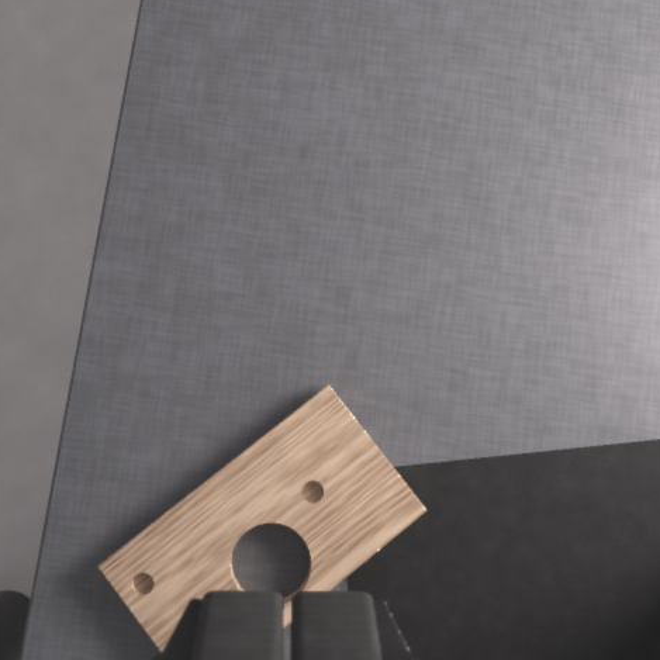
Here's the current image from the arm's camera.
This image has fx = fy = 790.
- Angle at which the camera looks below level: 82°
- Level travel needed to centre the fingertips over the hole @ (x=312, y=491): 20 mm
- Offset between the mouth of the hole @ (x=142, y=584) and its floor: 5 mm
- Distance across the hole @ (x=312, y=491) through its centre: 12 mm
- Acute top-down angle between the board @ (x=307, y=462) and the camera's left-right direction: 38°
